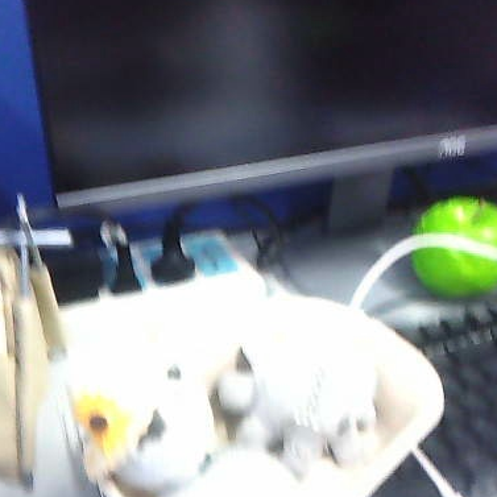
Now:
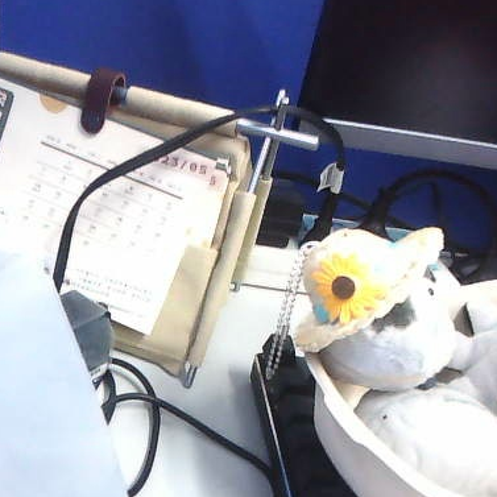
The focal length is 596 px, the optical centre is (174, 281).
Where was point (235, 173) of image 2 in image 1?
[5, 284]
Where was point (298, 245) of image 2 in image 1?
[110, 293]
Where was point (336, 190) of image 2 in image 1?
[123, 240]
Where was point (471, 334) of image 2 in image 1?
[250, 373]
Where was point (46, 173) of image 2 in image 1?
out of view
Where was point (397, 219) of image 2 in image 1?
[200, 223]
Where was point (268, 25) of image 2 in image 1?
[11, 90]
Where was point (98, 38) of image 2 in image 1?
out of view
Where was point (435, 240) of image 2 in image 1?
[166, 352]
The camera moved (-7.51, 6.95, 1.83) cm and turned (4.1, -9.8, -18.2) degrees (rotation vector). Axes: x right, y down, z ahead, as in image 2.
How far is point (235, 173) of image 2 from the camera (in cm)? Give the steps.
Same point in image 1: (5, 284)
Lens distortion: small
Corrected for the turn = (5, 284) rotated by (-4.1, 9.8, 18.2) degrees = (110, 290)
Disparity in x = 110 - 235 = -125 px
Pixels from centre = 110 - 174 = -64 px
Depth = (focal length · move right - pixels from centre · move ahead) / disparity = (596 · (-7.51) - (-64) · 1.83) / (-125) = (-4475.96 - (-117.12)) / (-125) = -4358.84 / (-125) = 34.9 cm
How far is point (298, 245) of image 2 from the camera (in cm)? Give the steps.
Same point in image 1: (110, 293)
Lens distortion: small
Corrected for the turn = (110, 293) rotated by (-4.1, 9.8, 18.2) degrees = (203, 331)
Disparity in x = 203 - 298 = -95 px
Pixels from centre = 203 - 174 = 29 px
Depth = (focal length · move right - pixels from centre · move ahead) / disparity = (596 · (-7.51) - 29 · 1.83) / (-95) = (-4475.96 - 53.07) / (-95) = -4529.03 / (-95) = 47.7 cm
